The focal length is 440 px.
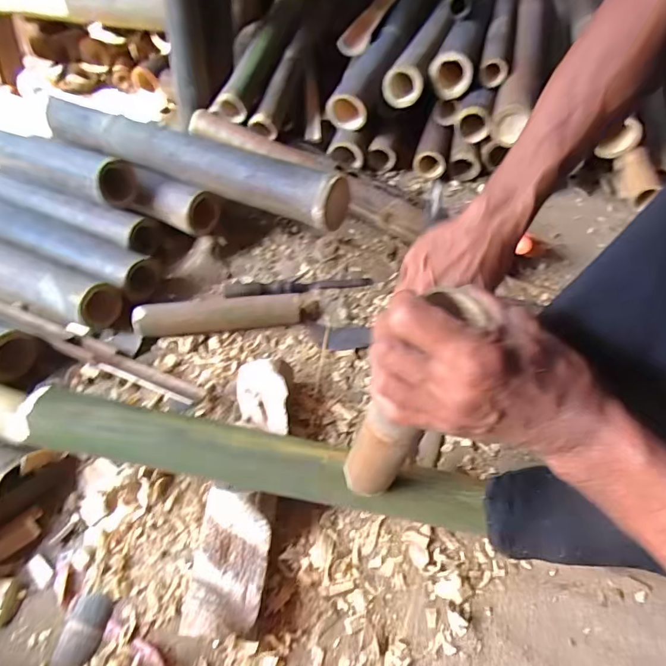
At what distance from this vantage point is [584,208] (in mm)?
817

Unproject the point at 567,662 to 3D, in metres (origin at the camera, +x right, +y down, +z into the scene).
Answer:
(0.224, 0.314, 0.424)

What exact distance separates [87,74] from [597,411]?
140.1 centimetres

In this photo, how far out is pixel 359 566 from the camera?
0.472 meters

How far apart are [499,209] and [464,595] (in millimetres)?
381

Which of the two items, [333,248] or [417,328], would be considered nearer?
[417,328]

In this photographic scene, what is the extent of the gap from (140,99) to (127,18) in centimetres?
20.1

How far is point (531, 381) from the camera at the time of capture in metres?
0.249

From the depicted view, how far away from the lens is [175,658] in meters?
0.420

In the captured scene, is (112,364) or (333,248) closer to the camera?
(112,364)

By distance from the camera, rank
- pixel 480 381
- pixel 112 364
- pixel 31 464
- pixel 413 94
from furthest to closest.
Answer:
pixel 413 94 > pixel 112 364 > pixel 31 464 > pixel 480 381

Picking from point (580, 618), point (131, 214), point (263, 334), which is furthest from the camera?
point (131, 214)

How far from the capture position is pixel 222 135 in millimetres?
872

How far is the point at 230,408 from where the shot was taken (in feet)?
1.923

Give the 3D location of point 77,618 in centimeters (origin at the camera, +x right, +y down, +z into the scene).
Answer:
(-25.1, 27.9, 43.5)

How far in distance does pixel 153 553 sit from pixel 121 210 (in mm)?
528

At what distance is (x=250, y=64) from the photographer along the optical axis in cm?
91.7

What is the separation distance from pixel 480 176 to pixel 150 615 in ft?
2.849

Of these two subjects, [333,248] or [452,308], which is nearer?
[452,308]

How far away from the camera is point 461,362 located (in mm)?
243

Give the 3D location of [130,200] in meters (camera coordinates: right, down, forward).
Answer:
(-0.334, -0.218, 0.732)

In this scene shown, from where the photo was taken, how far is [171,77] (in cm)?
107.6

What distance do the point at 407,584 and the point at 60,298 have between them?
1.861ft
